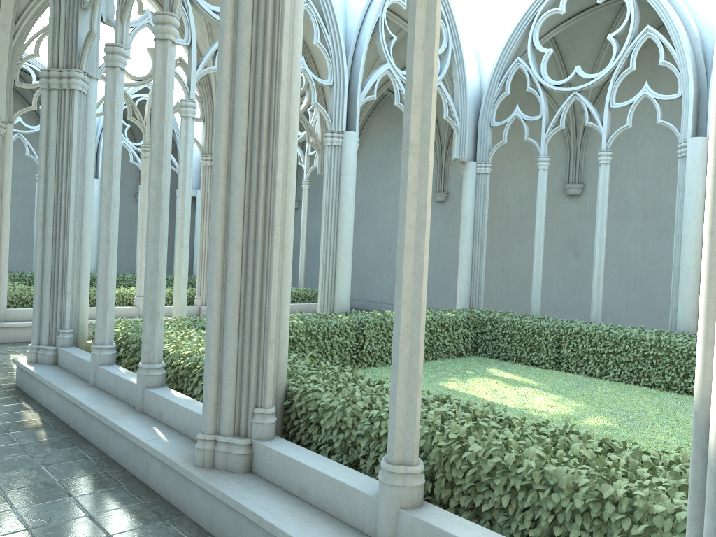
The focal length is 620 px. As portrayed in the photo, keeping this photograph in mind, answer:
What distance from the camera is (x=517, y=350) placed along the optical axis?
37.4ft

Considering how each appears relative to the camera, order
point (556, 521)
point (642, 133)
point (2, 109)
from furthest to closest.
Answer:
1. point (642, 133)
2. point (2, 109)
3. point (556, 521)

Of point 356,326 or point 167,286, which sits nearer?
point 356,326

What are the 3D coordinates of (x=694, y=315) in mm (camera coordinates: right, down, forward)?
(5393, 756, 9933)

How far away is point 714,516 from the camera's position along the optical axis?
2.07 meters

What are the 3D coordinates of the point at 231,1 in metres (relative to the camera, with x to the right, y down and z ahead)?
(-0.89, -1.87, 4.35)

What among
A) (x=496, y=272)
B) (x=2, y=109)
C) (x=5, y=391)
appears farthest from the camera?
(x=496, y=272)

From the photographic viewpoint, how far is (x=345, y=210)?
10.8 meters

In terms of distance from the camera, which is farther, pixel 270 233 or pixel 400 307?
pixel 270 233

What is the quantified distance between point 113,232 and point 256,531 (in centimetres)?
416

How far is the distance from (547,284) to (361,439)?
13705 millimetres

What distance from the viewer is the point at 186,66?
13.9 metres

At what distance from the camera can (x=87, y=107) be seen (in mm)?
8050

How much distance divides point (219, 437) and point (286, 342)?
834 millimetres

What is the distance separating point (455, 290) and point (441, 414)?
1539 cm

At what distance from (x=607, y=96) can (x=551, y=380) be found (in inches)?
210

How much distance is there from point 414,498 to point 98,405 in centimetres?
387

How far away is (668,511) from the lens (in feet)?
8.67

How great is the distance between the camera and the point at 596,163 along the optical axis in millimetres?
15902

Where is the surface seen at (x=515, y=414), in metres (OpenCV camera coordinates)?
(1.03, 0.95, 4.04)

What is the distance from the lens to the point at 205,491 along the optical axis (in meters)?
4.21

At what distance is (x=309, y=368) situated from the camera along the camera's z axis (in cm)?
567

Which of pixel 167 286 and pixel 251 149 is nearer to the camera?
pixel 251 149
